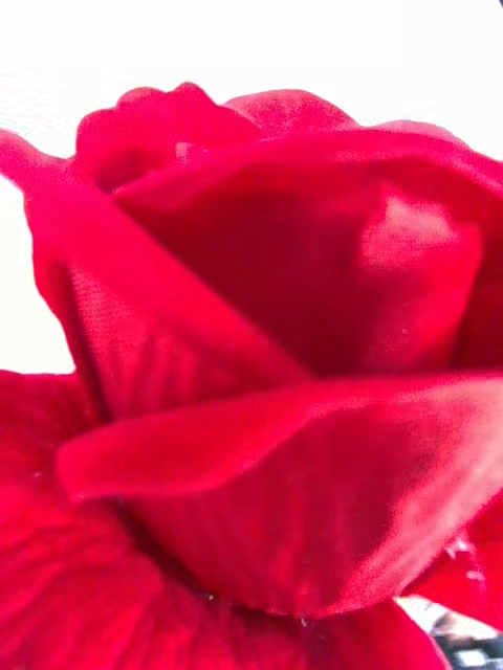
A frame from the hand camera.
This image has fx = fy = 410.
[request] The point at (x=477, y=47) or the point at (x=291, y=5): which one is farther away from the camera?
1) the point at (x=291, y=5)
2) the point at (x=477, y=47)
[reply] 2) the point at (x=477, y=47)
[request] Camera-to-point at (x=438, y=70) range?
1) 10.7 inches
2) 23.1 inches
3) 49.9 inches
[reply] 1) 10.7 inches
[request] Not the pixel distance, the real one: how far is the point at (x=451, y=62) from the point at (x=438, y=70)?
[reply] 0.6 inches.
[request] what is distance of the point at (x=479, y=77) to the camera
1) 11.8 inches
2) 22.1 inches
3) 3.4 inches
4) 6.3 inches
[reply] 1) 11.8 inches
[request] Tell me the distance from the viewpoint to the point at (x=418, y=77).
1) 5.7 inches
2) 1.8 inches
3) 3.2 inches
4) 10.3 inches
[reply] 4) 10.3 inches
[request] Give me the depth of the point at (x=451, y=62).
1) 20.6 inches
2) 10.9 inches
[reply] 2) 10.9 inches
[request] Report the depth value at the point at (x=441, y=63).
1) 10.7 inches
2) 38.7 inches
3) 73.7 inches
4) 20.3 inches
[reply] 1) 10.7 inches
